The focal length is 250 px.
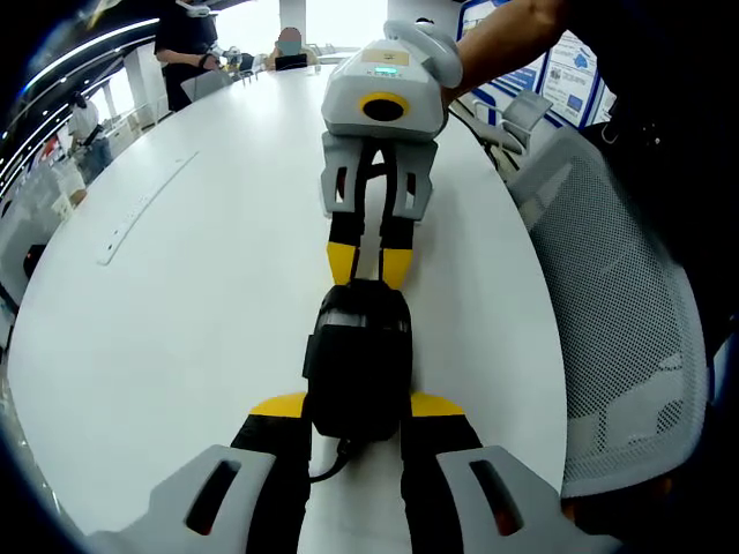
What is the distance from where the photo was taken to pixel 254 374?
0.163 m

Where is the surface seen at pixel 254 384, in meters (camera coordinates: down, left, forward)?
(0.079, 0.083, 0.158)

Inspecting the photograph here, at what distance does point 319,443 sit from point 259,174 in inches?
13.22

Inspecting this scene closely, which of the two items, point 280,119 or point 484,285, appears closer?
point 484,285

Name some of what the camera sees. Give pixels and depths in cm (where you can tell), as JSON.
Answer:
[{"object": "case", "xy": [359, 352], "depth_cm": 9.2}, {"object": "grey mesh chair", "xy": [612, 324]}]

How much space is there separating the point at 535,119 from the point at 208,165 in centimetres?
203.8

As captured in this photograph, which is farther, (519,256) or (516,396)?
(519,256)

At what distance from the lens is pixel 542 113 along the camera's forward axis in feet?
3.623

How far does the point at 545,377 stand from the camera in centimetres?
16.9

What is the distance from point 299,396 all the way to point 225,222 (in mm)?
235

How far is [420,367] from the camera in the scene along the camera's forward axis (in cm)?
17.6

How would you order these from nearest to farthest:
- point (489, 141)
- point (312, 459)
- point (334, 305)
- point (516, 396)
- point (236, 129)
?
point (334, 305) < point (312, 459) < point (516, 396) < point (236, 129) < point (489, 141)

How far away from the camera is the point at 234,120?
1.553ft

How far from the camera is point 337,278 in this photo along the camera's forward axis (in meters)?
0.179

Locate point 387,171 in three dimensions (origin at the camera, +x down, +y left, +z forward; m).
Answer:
(-0.090, -0.019, 0.187)

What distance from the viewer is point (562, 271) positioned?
0.247 meters

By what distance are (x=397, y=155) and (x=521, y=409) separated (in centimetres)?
23.1

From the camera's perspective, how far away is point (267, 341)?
17.9cm
